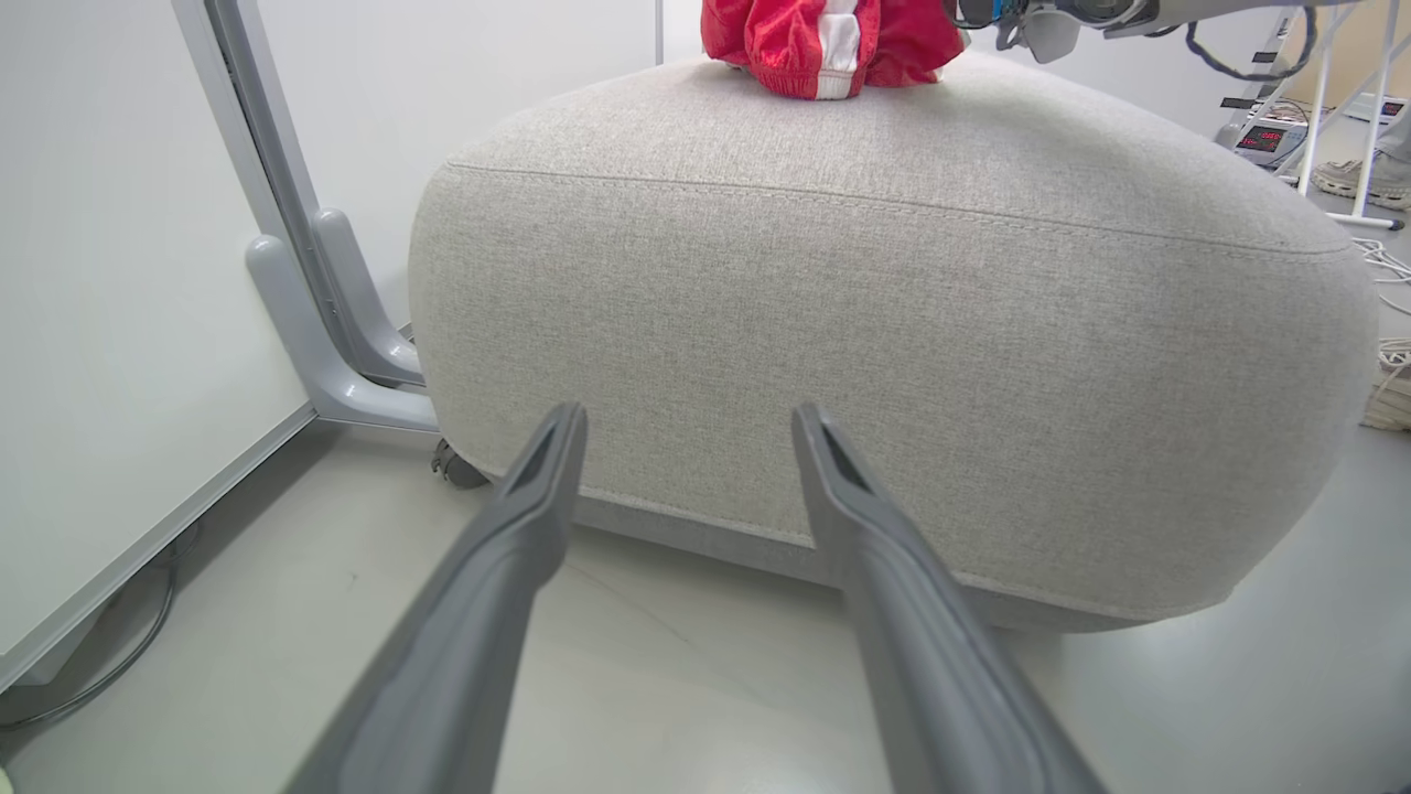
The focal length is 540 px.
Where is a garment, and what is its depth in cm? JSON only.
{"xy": [816, 47], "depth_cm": 29.7}
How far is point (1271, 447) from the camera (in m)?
0.239
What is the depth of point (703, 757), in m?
0.359
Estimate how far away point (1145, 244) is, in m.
0.234
